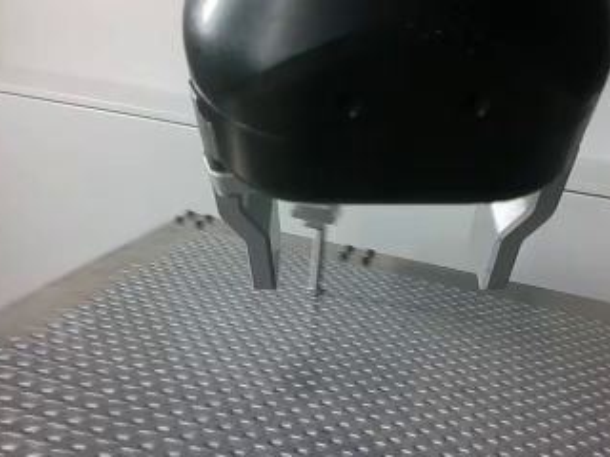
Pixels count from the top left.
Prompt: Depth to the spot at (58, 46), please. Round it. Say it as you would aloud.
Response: One hundred sixty-four centimetres

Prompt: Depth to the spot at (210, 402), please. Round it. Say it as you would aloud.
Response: Forty-six centimetres

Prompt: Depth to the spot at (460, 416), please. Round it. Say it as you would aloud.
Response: Forty-seven centimetres

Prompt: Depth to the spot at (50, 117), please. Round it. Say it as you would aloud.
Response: One hundred forty-four centimetres

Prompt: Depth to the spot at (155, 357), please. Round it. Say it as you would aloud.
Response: Fifty-one centimetres

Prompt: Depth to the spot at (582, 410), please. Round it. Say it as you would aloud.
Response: Forty-nine centimetres

